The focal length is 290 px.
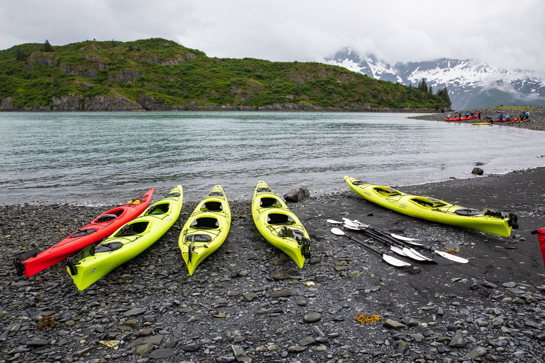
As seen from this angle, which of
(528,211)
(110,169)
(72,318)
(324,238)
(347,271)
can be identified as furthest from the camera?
(110,169)

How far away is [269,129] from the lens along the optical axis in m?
58.1

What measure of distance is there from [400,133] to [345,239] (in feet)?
158

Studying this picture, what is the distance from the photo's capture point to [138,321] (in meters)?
6.41

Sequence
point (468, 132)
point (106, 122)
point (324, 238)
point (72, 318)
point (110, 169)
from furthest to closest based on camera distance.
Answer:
point (106, 122) > point (468, 132) > point (110, 169) > point (324, 238) > point (72, 318)

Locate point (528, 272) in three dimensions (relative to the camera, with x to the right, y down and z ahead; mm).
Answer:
(6868, 2458, 7840)

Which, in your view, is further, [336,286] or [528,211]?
[528,211]

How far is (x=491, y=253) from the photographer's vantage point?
30.0 feet

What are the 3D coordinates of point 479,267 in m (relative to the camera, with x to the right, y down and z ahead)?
(5.89, 2.44, 8.30)

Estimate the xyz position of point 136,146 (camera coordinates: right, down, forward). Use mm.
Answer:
(-16305, -4257, 35062)

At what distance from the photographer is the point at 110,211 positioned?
1211cm

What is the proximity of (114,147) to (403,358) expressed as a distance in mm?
36191

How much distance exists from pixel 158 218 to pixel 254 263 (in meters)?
4.51

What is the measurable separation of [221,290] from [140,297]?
201 cm

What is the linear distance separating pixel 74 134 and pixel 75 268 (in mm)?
46986

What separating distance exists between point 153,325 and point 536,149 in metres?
42.6

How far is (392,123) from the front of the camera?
258 ft

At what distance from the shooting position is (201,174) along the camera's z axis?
22.1 m

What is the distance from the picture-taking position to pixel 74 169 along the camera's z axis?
76.2 ft

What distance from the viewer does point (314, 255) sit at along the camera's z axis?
9461 mm

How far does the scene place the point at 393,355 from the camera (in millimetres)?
5285

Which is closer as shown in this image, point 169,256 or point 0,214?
point 169,256

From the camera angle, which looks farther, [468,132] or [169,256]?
[468,132]
